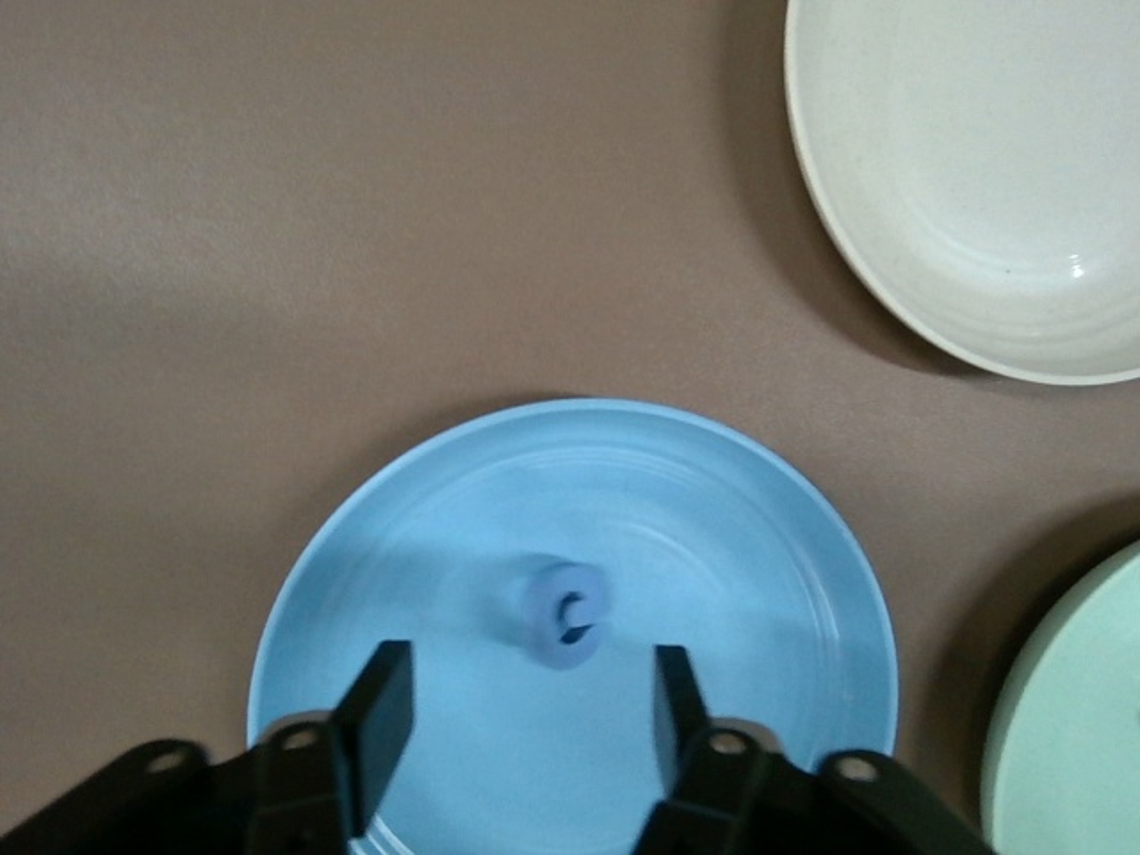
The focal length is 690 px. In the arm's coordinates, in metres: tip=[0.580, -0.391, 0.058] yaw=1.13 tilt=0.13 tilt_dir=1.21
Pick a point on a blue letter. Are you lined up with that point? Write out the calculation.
Blue letter: pixel (561, 615)
Where the gripper would land: (519, 613)
Error right in the picture ~ 0.013 m
Error up in the picture ~ 0.000 m
Picture right, in the arm's axes = (cos(yaw), sin(yaw)) = (cos(1.13), sin(1.13)) = (0.427, 0.904)
Picture up, in the arm's axes = (-sin(yaw), cos(yaw)) = (-0.904, 0.427)
Move = error right * picture right + error up * picture up = 0.013 * (0.427, 0.904) + 0.000 * (-0.904, 0.427) = (0.006, 0.012) m
Goal = tip + move = (0.580, -0.391) + (0.006, 0.012) = (0.586, -0.379) m
Length of the move = sqrt(0.006**2 + 0.012**2) = 0.013 m
Lined up (within 0.02 m)? 0.013 < 0.02, so yes
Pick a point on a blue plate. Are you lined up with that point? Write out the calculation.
Blue plate: pixel (321, 588)
Where the gripper would land: (519, 613)
Error right in the picture ~ -0.058 m
Error up in the picture ~ 0.016 m
Picture right, in the arm's axes = (cos(yaw), sin(yaw)) = (cos(1.13), sin(1.13)) = (0.427, 0.904)
Picture up, in the arm's axes = (-sin(yaw), cos(yaw)) = (-0.904, 0.427)
Move = error right * picture right + error up * picture up = -0.058 * (0.427, 0.904) + 0.016 * (-0.904, 0.427) = (-0.039, -0.046) m
Goal = tip + move = (0.580, -0.391) + (-0.039, -0.046) = (0.541, -0.437) m
Length of the move = sqrt((-0.039)**2 + (-0.046)**2) = 0.060 m
Lined up (within 0.02 m)? 0.060 >= 0.02, so no
